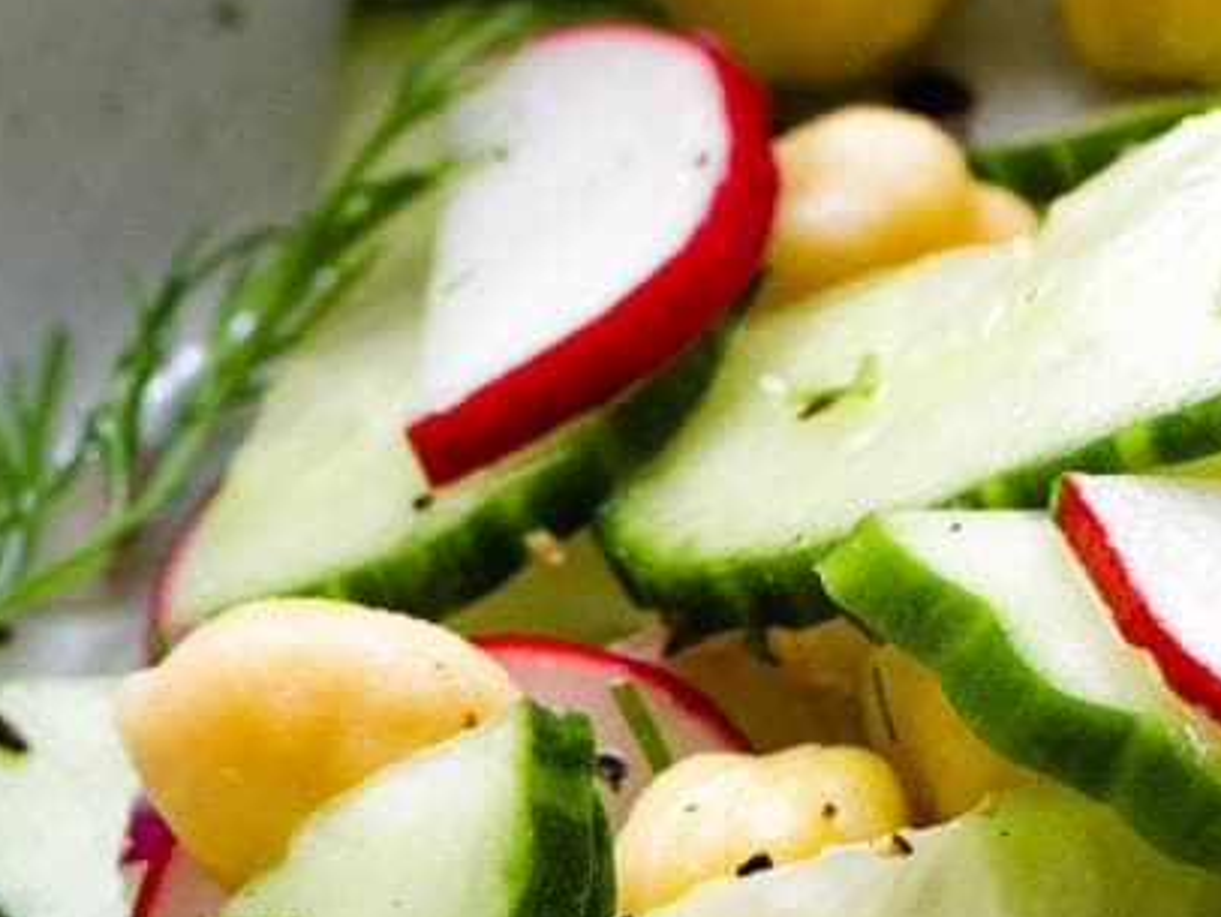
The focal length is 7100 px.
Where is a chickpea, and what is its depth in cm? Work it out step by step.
Location: (293, 720)
Opposite edges: (139, 774), (485, 647)
Size in the image = √((485 - 139)² + (774 - 647)²) = 369 px
Actual size ≈ 1.2 cm
Depth = focal length · actual size / size in the image = 7100 · 1.2 / 369 = 23.1 cm
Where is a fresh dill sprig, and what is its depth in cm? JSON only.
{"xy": [148, 398], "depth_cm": 27.1}
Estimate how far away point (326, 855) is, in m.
0.231
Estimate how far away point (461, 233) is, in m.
0.262
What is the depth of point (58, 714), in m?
0.254
